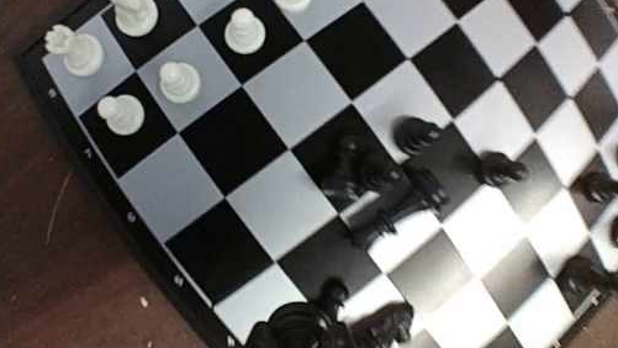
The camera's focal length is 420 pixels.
Operator: What would you say the width of the black pawn at (415, 135) is?
A) 26 millimeters
B) 15 millimeters
C) 46 millimeters
Robot: B) 15 millimeters
Operator: what is distance of the small checkered board at (486, 33) to the camera
A) 274 millimeters
B) 175 millimeters
Robot: B) 175 millimeters
Operator: Estimate the real-world distance between the small checkered board at (486, 33) and the black pawn at (415, 135).
A) 14 millimeters
B) 63 millimeters
C) 29 millimeters
D) 6 millimeters
Robot: B) 63 millimeters
Operator: Camera-to-black pawn at (415, 135) range?
A) 161 millimeters
B) 102 millimeters
C) 64 millimeters
Robot: A) 161 millimeters
